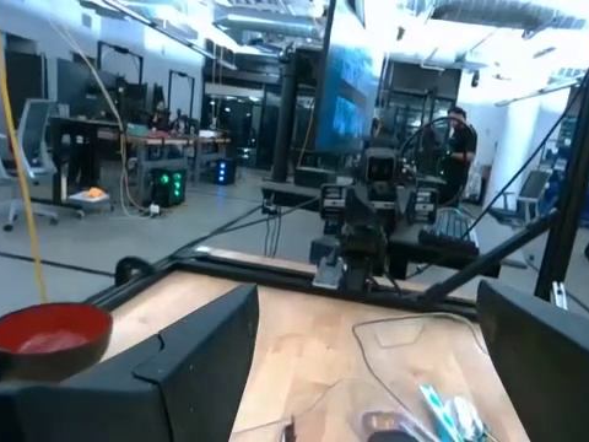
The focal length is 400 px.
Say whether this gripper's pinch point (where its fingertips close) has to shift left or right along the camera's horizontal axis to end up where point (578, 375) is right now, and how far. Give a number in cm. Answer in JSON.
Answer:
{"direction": "right", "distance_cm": 2.9}

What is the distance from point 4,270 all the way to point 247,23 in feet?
13.067

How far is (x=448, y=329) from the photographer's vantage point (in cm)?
68.9

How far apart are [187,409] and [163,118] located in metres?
5.319

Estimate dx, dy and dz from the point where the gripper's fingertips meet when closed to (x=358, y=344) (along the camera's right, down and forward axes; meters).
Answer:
(0.081, 0.171, 0.500)

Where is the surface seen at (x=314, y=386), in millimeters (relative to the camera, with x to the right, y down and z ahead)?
(26, 207, 494)

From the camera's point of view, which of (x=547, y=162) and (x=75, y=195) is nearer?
(x=75, y=195)

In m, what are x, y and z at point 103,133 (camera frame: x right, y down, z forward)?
(-1.877, -0.868, 4.098)

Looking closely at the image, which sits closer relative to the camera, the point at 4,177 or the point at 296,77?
the point at 296,77

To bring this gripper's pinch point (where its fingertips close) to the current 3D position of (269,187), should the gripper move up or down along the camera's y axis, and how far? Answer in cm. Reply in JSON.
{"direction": "up", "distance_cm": 12.2}

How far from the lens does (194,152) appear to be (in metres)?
5.427

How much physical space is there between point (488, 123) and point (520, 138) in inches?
17.00

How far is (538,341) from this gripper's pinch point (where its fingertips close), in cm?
4.4

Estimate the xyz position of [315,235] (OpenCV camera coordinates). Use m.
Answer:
(0.231, 0.147, 4.124)

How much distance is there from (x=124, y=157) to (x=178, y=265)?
3.871m

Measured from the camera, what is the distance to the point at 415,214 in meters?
0.610

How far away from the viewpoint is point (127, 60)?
16.437 feet

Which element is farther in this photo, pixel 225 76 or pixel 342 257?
pixel 225 76

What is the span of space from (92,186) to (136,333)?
13.128ft

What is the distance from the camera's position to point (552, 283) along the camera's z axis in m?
0.692

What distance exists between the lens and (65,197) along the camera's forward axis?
3.837m

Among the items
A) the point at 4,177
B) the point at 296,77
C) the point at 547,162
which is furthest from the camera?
the point at 547,162

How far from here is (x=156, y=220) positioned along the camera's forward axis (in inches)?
162.83

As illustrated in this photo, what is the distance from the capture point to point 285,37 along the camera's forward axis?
5.300 metres

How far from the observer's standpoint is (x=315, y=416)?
440 millimetres

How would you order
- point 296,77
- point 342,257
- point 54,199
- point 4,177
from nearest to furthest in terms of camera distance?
1. point 342,257
2. point 296,77
3. point 4,177
4. point 54,199

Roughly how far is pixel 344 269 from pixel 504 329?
2.328 feet
